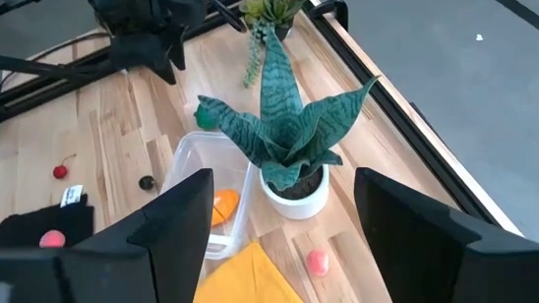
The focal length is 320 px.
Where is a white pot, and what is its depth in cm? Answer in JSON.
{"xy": [301, 209], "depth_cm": 43.2}
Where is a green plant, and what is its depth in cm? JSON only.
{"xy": [281, 149], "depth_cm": 35.6}
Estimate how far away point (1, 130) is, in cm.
68.9
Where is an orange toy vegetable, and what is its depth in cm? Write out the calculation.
Location: (226, 196)
Opposite edges: (224, 221), (226, 190)
Apparent size = √((226 - 224)² + (221 - 190)²) = 31 px
Real size ≈ 4.7 cm
Distance from the camera = focal length · real size / apparent size = 320 · 4.7 / 31 = 48.5 cm
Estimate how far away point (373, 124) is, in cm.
53.0
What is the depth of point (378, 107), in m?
0.545
